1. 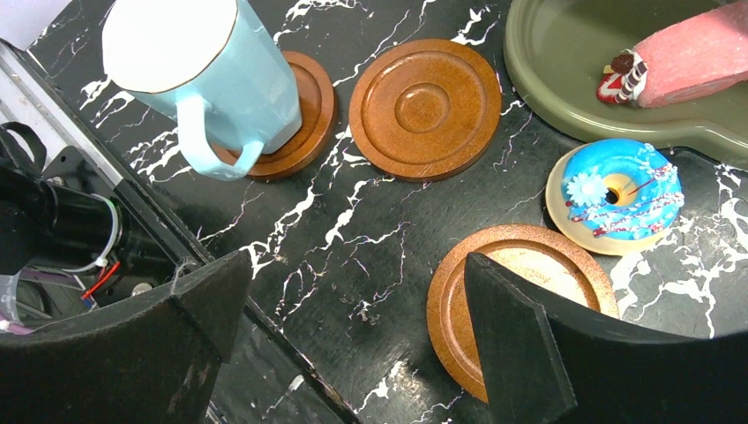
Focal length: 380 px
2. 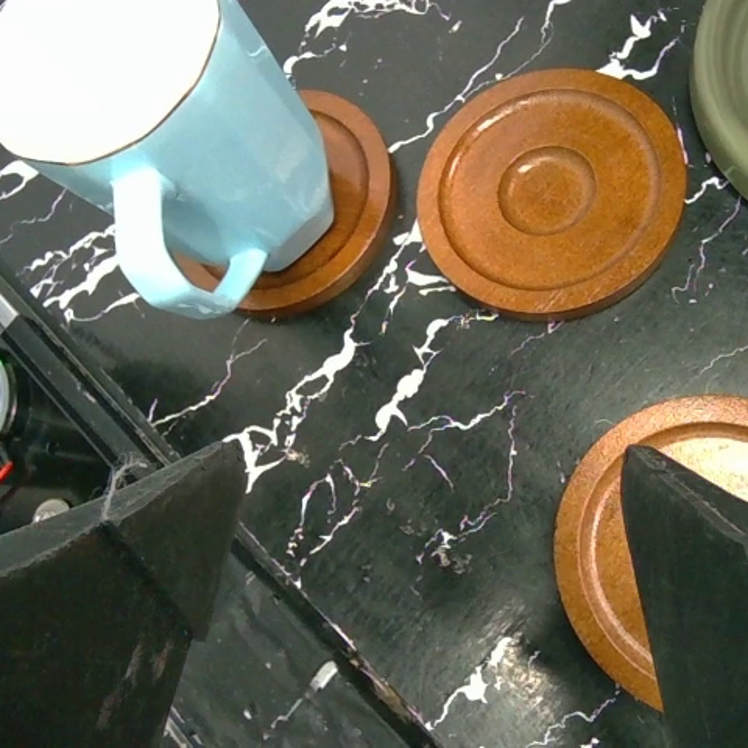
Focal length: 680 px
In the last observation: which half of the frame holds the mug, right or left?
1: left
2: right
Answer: 1: left
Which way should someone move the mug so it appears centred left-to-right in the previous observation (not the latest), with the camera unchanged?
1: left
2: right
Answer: 2: right
